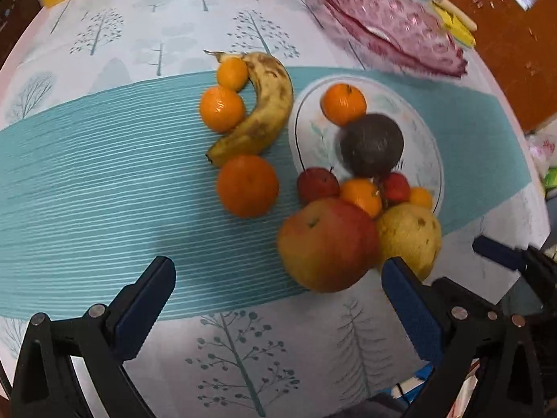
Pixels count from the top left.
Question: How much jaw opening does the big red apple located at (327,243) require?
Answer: 6.7 centimetres, roughly.

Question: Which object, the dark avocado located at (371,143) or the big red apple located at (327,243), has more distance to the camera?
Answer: The dark avocado is further.

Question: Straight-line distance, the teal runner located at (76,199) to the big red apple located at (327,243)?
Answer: They're about 21.6 centimetres apart.

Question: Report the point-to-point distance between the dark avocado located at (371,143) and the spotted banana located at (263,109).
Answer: That's roughly 9.5 centimetres.

